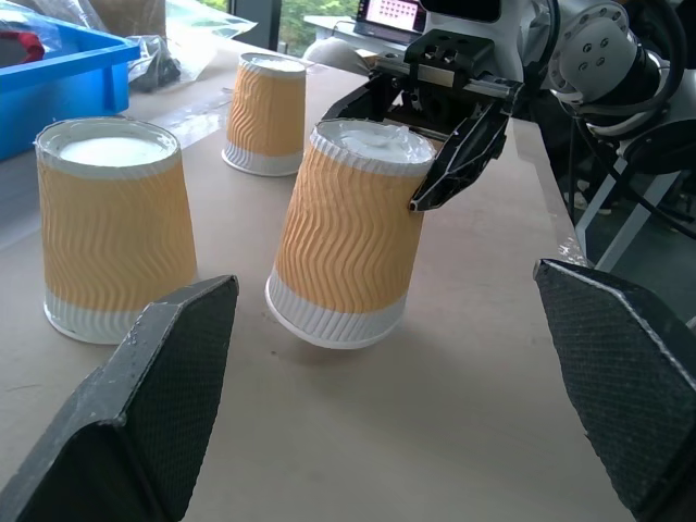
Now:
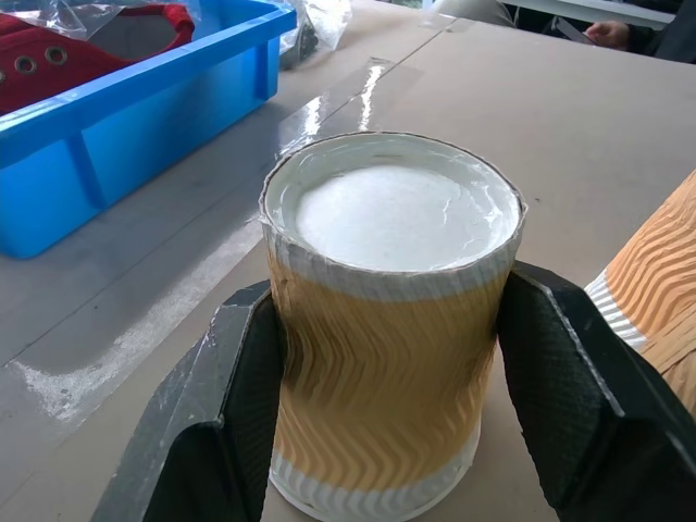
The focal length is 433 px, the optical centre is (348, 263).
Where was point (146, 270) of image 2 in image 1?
out of view
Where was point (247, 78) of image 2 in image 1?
[96, 93]
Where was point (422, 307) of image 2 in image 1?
[94, 179]
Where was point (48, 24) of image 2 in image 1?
out of view
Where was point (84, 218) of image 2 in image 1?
out of view
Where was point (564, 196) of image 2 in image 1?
hidden
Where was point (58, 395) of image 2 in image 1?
out of view
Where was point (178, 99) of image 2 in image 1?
[28, 101]
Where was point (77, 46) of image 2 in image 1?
out of view
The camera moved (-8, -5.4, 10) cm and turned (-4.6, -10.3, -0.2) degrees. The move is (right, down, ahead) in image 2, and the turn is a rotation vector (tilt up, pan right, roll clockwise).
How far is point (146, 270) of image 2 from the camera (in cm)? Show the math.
Match in image 1: out of view, so can't triangulate
Depth by eye ≈ 18.6 cm
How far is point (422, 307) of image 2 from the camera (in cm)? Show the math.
Match in image 1: (94, 179)
Lens distortion: small
Without the rotation = (94, 179) rotated by (4.6, 10.3, 0.2) degrees = (186, 150)
Shift in x = 186 − 422 = -236 px
Pixels from centre = 186 − 348 = -162 px
Depth = (focal length × move right − pixels from centre × move ahead) / shift = (433 × (-8) − (-162) × 10) / (-236) = (-3464 − (-1620)) / (-236) = -1844 / (-236) = 7.8 cm
